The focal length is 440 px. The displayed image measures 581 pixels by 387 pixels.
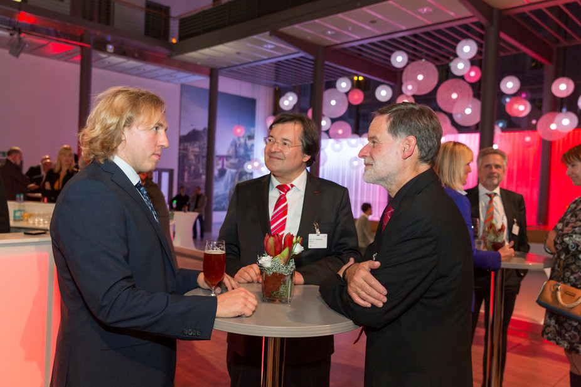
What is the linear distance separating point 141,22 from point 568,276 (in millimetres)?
11391

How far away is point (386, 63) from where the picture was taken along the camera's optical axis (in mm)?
12375

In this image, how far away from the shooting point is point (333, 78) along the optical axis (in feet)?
46.5

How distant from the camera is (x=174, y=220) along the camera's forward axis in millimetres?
9039

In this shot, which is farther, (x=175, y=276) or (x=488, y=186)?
(x=488, y=186)

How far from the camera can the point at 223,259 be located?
164 cm

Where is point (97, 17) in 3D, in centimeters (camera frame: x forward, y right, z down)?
(1041, -452, -412)

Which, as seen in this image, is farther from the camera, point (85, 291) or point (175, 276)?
point (175, 276)

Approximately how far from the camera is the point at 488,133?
729 centimetres

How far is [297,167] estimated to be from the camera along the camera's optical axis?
237cm

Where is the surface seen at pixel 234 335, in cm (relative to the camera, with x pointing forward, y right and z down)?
(221, -28, 71)

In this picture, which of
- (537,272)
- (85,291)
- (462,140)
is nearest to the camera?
(85,291)

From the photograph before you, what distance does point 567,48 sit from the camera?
10812mm

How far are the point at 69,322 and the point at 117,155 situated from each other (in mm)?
574

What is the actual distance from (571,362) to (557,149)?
1038 centimetres

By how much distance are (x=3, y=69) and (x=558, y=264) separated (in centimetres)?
1285

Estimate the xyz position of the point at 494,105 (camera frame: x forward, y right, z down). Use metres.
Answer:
(7.28, 3.34, -1.44)

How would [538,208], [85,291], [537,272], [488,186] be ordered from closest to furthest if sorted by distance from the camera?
1. [85,291]
2. [488,186]
3. [537,272]
4. [538,208]

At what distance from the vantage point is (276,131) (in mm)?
2377

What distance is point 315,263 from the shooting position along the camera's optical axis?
86.1 inches

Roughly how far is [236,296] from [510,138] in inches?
522

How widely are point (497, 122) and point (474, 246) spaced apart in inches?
437

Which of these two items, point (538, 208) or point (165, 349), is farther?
point (538, 208)
